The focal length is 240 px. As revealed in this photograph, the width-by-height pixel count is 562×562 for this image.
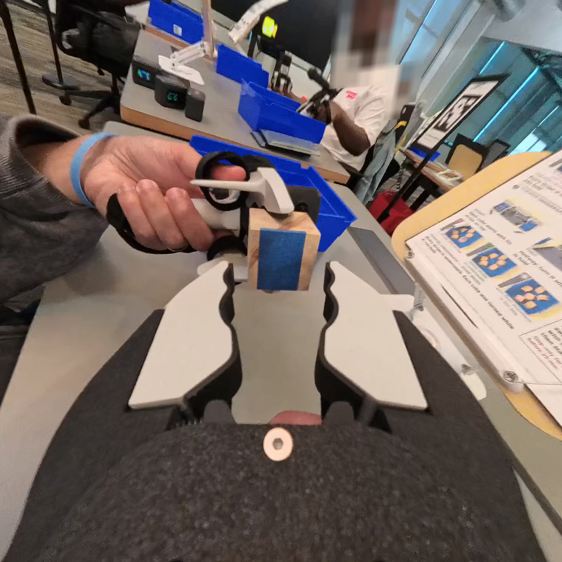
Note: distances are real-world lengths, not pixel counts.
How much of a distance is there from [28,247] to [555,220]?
593 millimetres

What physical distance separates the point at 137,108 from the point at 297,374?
0.720 m

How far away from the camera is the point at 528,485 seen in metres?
0.335

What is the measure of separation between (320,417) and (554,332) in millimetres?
280

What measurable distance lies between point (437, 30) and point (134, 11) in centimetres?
509.8

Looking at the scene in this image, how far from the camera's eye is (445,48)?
454.0cm

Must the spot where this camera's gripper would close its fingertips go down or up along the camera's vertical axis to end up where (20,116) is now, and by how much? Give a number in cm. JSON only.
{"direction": "up", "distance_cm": 12.1}

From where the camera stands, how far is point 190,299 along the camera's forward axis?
0.313 feet

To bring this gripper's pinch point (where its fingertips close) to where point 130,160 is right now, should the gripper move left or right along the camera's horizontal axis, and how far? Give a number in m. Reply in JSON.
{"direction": "left", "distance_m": 0.123}

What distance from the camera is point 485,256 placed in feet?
1.070

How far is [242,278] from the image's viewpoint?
17.8 cm

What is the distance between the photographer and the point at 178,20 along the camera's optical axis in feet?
4.448

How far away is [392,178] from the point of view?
380.6cm

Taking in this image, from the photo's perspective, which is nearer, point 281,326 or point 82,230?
point 82,230

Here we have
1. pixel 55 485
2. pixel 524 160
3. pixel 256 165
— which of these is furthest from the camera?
pixel 524 160

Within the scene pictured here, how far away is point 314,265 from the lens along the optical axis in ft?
1.603

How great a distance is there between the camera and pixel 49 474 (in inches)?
1.88

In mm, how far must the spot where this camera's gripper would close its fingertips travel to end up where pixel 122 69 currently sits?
2348

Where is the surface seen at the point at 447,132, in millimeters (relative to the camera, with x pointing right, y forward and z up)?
(674, 957, 602)

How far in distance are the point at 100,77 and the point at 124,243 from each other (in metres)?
3.390

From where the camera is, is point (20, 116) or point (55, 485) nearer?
point (55, 485)

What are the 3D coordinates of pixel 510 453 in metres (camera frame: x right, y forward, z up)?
(0.351, 0.360, -0.263)

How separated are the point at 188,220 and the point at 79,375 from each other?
7.27 inches

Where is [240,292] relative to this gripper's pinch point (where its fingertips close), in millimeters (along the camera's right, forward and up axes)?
(-62, 222, -28)

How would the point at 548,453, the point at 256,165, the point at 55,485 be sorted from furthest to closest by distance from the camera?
the point at 548,453, the point at 256,165, the point at 55,485

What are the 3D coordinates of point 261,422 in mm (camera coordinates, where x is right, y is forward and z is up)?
(-21, 258, -154)

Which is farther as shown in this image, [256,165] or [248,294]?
[248,294]
